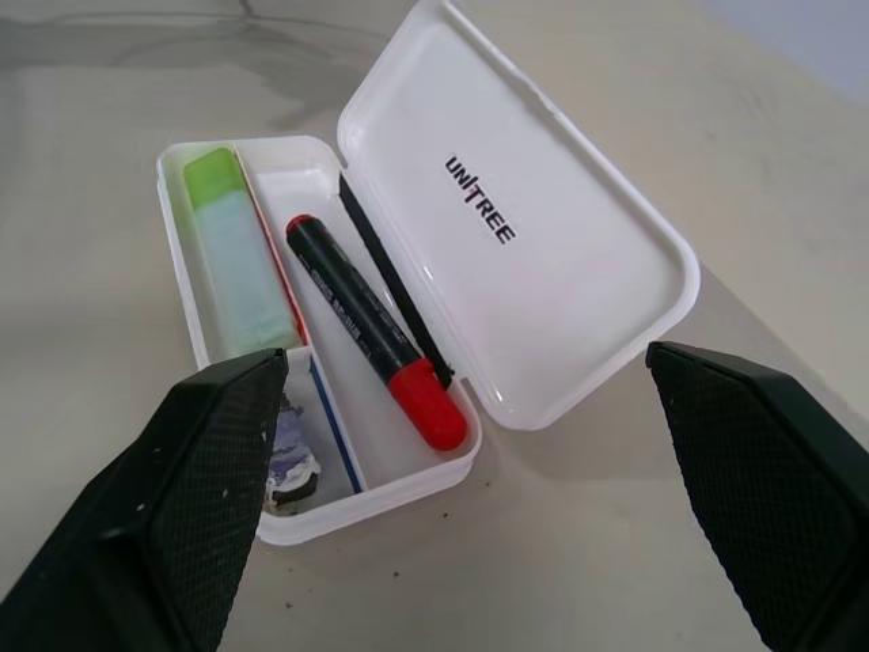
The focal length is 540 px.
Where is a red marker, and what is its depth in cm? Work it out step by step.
Position in the image: (405, 372)
Opposite edges: (358, 344), (393, 320)
Size in the image = √((393 − 358)² + (344 − 320)²) = 42 px
Real size ≈ 1.6 cm
Depth = focal length × real size ÷ size in the image = 540 × 1.6 ÷ 42 = 20.6 cm
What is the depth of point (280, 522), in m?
0.15
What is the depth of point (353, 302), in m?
0.21
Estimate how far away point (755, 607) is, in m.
0.07
